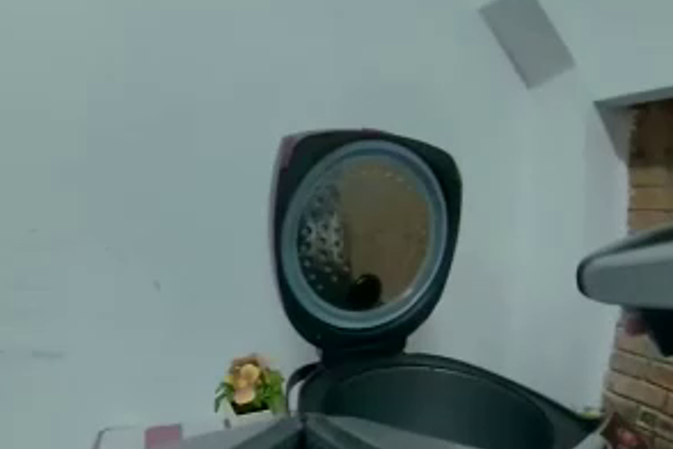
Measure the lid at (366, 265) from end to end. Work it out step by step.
Real size ≈ 26.2 cm
Opposite edges: (366, 134), (366, 347)
Size in the image = 347 - 134 = 213 px
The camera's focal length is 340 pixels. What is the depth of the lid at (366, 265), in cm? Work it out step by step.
Distance from the camera = focal length × real size / size in the image = 340 × 26.2 / 213 = 41.8 cm
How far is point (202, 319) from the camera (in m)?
0.552
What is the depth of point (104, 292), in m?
0.500
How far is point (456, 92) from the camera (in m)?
0.662
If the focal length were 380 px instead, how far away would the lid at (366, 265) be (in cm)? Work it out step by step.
Distance from the camera = focal length × real size / size in the image = 380 × 26.2 / 213 = 46.7 cm
